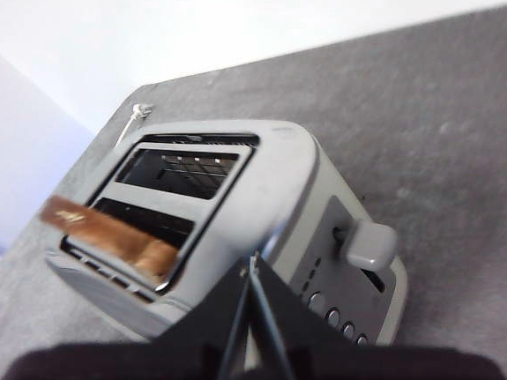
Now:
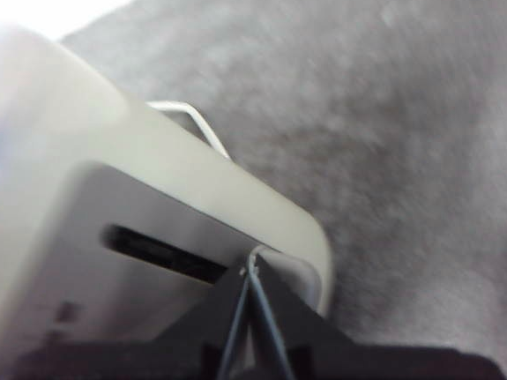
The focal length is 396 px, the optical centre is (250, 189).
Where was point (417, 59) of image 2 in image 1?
[464, 162]
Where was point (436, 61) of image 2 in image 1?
[478, 165]
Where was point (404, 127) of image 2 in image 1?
[455, 204]
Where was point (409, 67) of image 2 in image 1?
[459, 166]
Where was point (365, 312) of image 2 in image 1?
[426, 316]
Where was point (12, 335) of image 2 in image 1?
[308, 267]
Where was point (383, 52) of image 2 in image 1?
[440, 153]
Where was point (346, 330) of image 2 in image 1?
[413, 327]
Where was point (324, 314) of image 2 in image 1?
[397, 316]
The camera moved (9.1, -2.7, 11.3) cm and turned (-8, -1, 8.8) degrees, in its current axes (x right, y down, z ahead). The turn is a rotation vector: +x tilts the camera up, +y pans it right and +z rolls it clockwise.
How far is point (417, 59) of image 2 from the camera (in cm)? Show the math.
Same point in image 1: (464, 162)
Lens distortion: small
Corrected for the turn = (464, 162) rotated by (8, 1, -8.8) degrees = (467, 71)
Parallax in x = 467 - 417 = 50 px
Pixels from centre = 467 - 250 = 217 px
Depth = (focal length * move right - pixels from centre * move ahead) / parallax = (396 * 9.1 - 217 * 11.3) / 50 = (3603.6 - 2452.1) / 50 = 1151.5 / 50 = 23.0 cm
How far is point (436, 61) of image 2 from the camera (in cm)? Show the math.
Same point in image 1: (478, 165)
Lens distortion: small
Corrected for the turn = (478, 165) rotated by (8, 1, -8.8) degrees = (482, 72)
Parallax in x = 482 - 436 = 46 px
Pixels from centre = 482 - 250 = 232 px
Depth = (focal length * move right - pixels from centre * move ahead) / parallax = (396 * 9.1 - 232 * 11.3) / 46 = (3603.6 - 2621.6) / 46 = 982 / 46 = 21.3 cm
